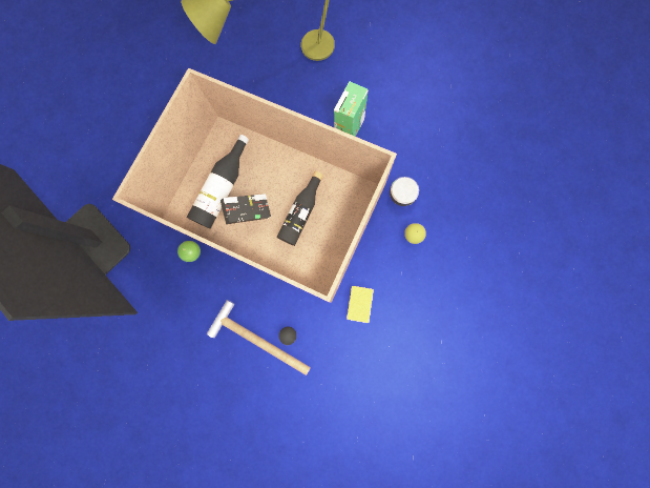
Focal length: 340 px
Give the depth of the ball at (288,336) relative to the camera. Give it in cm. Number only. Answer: 95.1
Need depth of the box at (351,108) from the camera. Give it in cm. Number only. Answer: 94.3
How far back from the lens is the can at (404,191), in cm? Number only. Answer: 102.5
